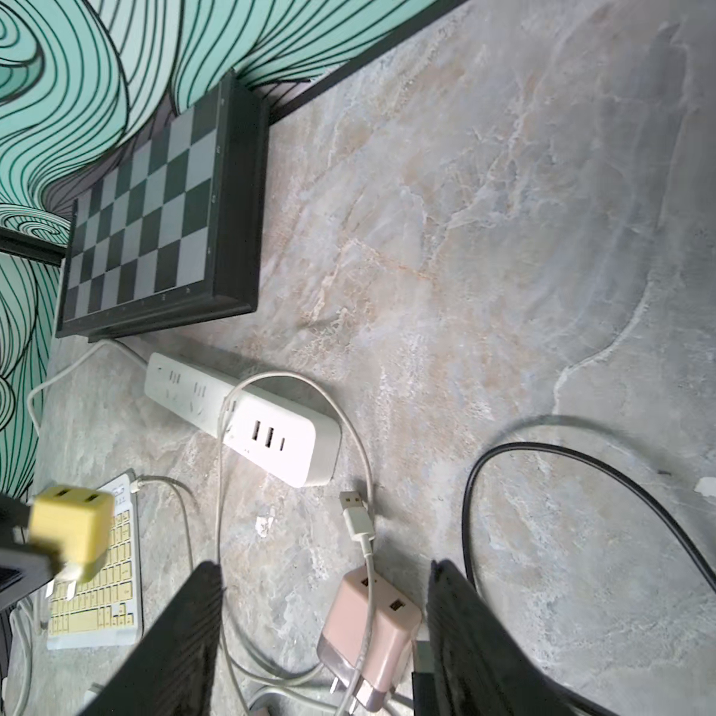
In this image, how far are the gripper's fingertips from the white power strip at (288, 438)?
0.159 m
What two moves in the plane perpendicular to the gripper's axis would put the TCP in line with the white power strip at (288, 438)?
0.019 m left, then 0.070 m down
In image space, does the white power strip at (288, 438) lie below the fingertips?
no
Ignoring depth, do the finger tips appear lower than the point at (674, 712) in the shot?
no
